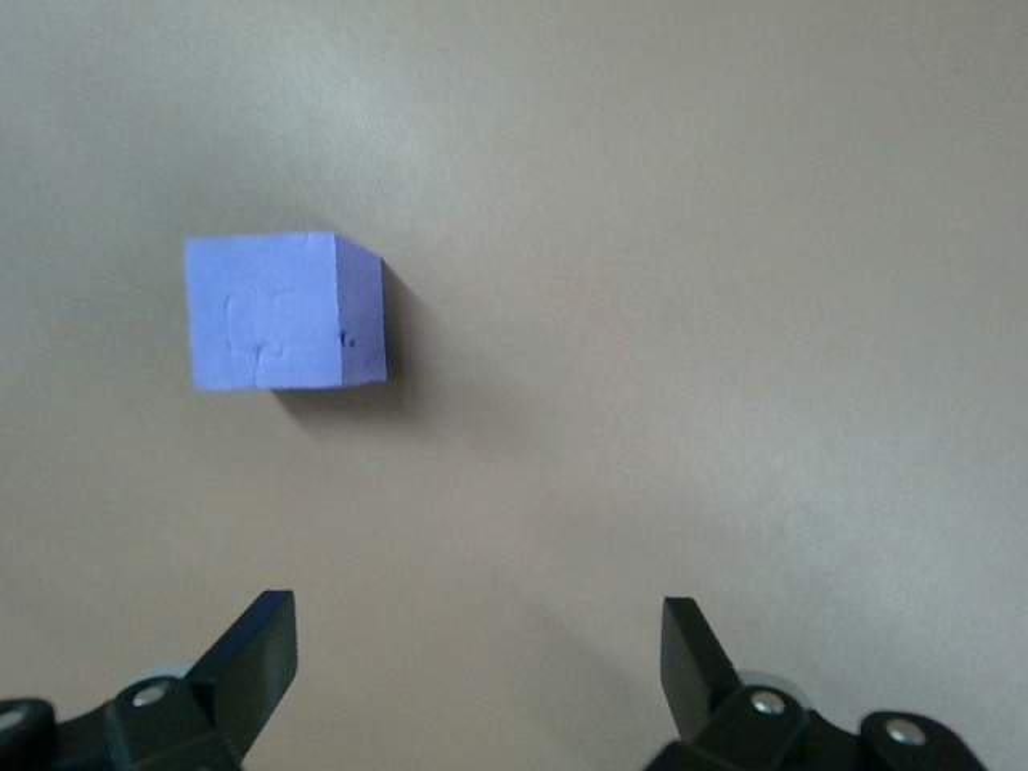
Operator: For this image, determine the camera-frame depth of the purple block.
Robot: About 0.235 meters
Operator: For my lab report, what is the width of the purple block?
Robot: About 0.079 meters
